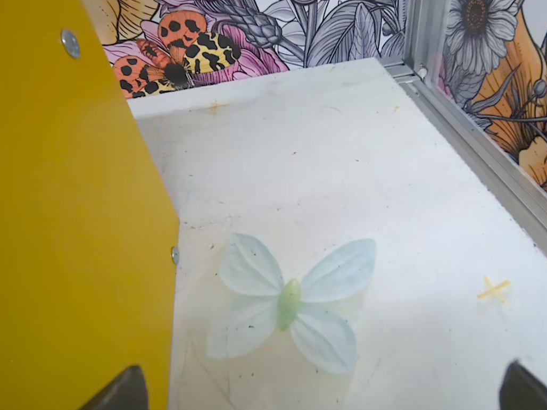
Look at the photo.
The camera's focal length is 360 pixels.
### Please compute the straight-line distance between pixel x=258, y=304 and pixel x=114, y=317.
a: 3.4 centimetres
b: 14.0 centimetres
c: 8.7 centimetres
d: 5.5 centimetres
c

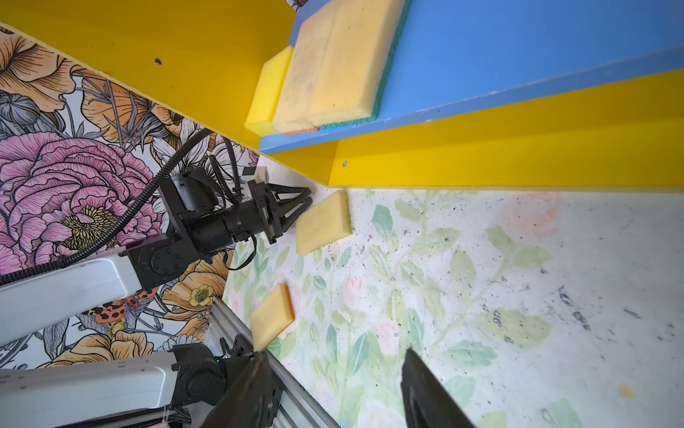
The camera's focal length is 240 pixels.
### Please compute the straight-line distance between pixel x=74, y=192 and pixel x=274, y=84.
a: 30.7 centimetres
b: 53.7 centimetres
b

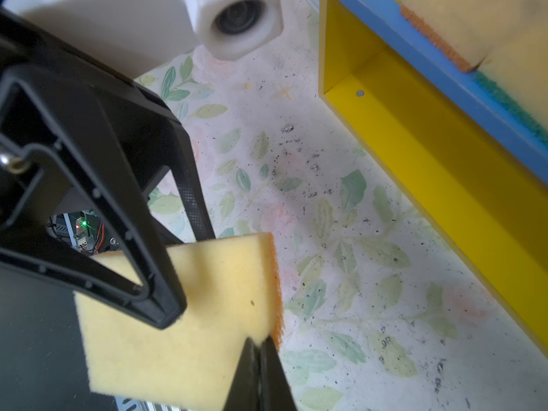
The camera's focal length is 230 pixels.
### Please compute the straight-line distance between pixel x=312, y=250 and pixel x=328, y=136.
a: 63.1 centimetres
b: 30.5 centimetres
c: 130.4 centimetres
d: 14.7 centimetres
d

